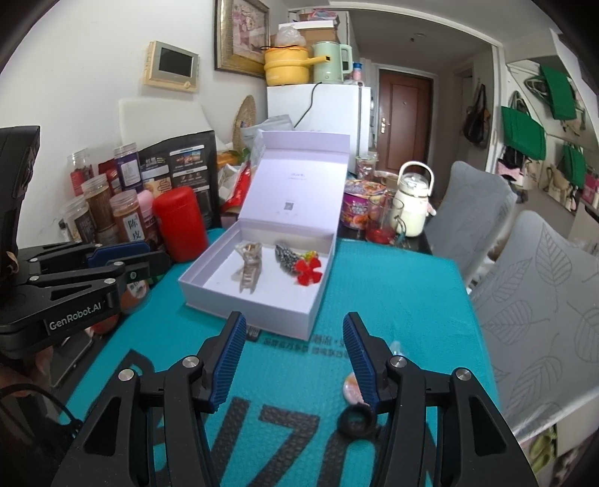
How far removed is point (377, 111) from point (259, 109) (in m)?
2.941

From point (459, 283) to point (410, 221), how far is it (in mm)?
215

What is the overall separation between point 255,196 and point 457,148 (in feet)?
9.622

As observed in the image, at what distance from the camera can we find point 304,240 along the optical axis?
487mm

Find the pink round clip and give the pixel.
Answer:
(352,387)

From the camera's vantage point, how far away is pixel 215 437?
0.194m

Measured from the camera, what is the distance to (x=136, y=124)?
1.431ft

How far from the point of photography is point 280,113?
98.6cm

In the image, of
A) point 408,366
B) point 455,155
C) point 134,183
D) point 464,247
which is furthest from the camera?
point 455,155

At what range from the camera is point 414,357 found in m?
0.277

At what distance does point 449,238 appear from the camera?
2.316 feet

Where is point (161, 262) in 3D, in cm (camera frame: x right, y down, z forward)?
(-10.3, 0.5, 15.7)

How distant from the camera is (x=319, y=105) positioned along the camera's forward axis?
91.4 centimetres

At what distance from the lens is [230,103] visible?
2.659 ft

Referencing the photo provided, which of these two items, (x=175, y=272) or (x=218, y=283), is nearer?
(x=218, y=283)

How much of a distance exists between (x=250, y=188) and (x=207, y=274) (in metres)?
0.232

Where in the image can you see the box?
(246,314)

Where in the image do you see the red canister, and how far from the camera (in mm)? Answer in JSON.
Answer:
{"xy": [179, 224], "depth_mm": 434}

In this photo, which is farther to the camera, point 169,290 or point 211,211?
point 211,211

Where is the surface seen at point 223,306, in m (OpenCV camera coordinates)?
(-0.108, 0.078, 0.335)
